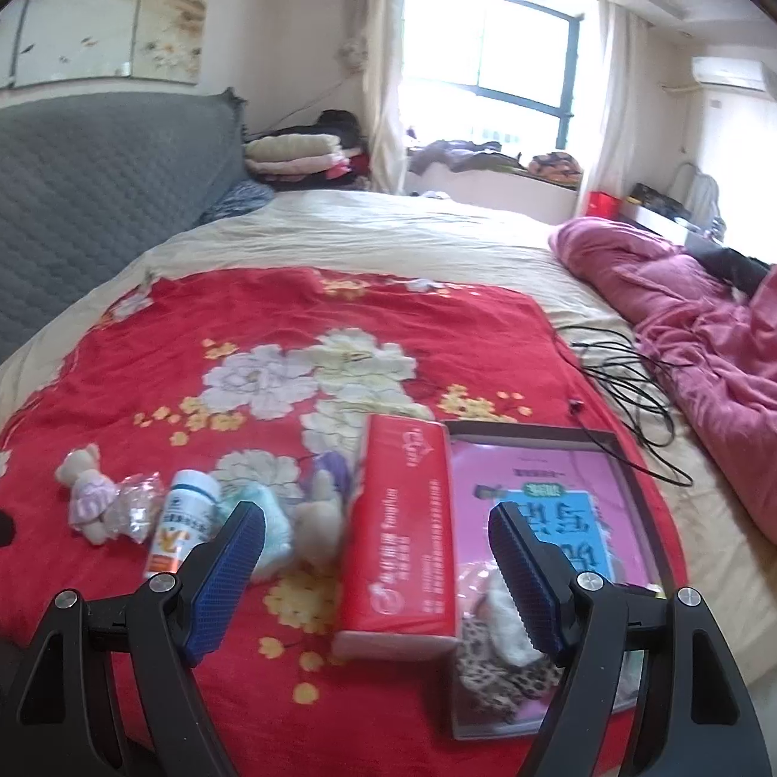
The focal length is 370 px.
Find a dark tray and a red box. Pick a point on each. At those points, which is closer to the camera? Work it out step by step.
Dark tray: at (596, 436), depth ≈ 38.8 cm
Red box: at (404, 538), depth ≈ 22.7 cm
Depths: 22.7 < 38.8
Closer: red box
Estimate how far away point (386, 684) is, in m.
0.213
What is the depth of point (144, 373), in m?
0.458
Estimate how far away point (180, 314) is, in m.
0.585
